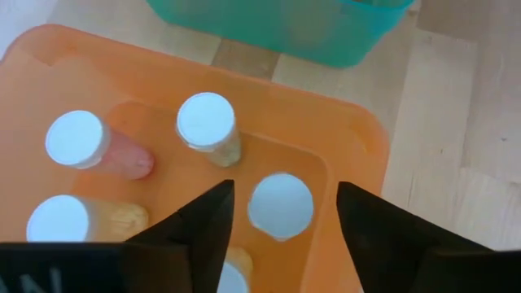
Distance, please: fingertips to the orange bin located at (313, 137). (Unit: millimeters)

approx. 61 millimeters

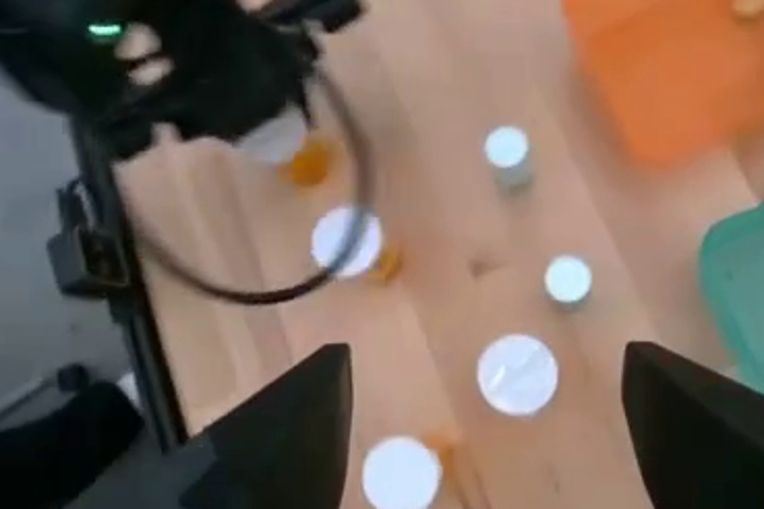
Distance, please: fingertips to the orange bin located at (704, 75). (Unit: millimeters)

approx. 415 millimeters

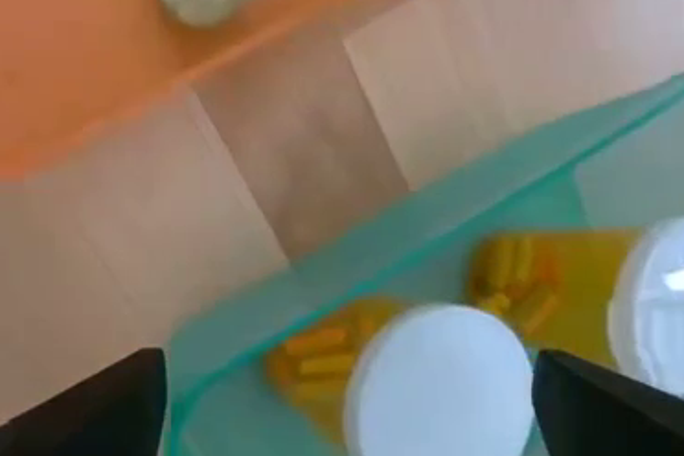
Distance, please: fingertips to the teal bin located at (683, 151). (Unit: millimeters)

approx. 226 millimeters

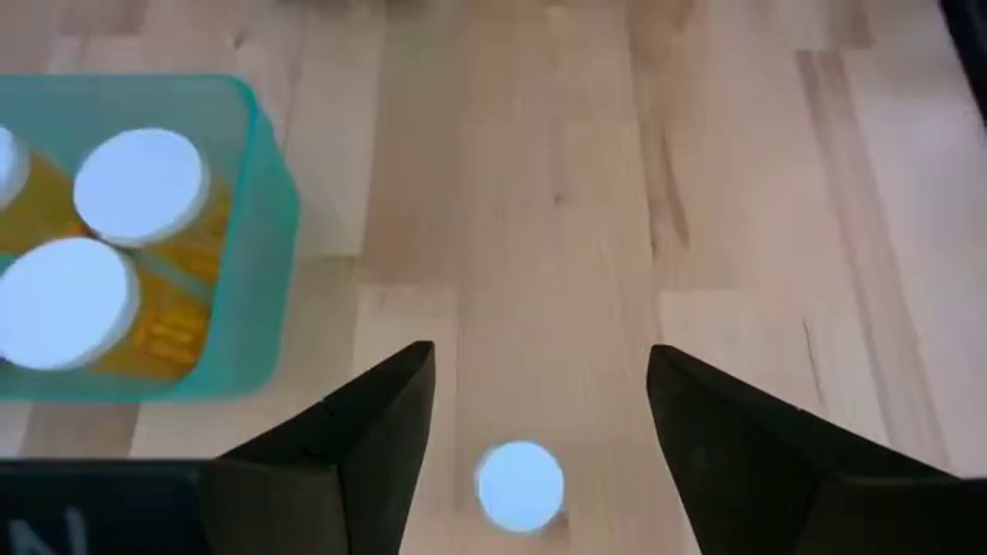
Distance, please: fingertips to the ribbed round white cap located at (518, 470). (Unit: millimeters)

approx. 59 millimeters

